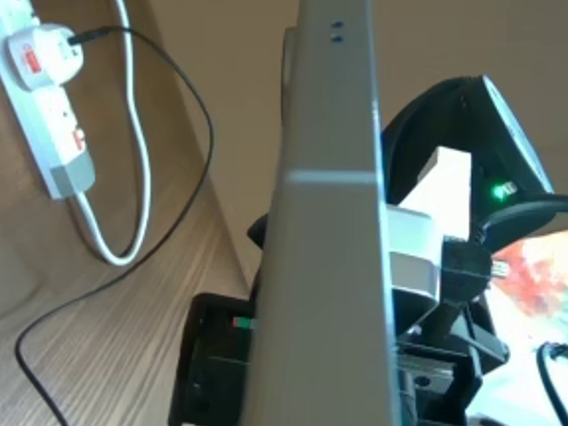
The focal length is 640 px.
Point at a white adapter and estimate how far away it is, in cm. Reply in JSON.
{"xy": [36, 56], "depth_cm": 51.4}
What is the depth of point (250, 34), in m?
0.918
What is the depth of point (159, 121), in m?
0.851
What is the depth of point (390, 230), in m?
0.157
